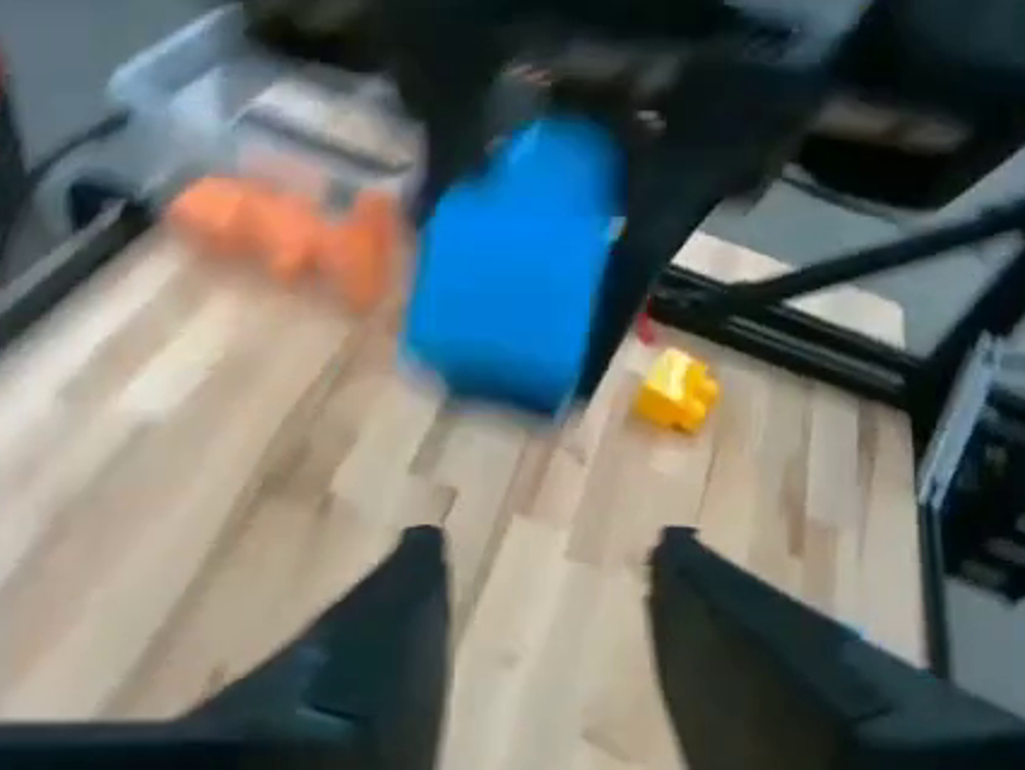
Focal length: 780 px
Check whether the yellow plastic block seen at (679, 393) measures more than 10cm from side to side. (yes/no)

No.

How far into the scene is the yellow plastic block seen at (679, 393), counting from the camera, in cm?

Around 65.4cm.

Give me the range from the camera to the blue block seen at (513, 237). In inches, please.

Around 5.8in.

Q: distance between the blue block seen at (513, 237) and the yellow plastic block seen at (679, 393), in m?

Around 0.530m.

